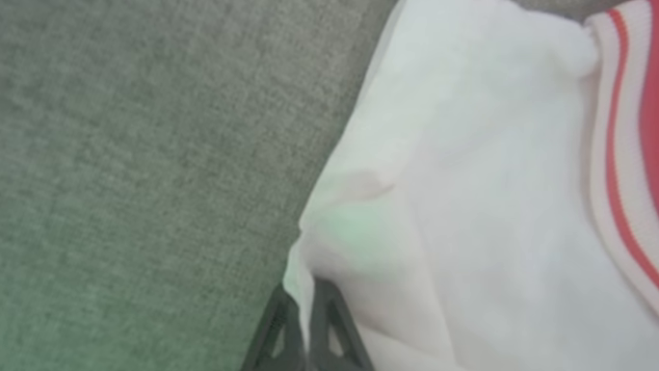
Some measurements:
1. Would you say point (320,42) lies more than 13 centimetres from where the camera is? (yes/no)
No.
2. Where along the depth axis is point (542,125), counting from the camera?
11.4 centimetres or so.
3. If you measured straight from point (39,103) to point (54,260) with a ruler, what would you get?
The distance is about 2.8 centimetres.
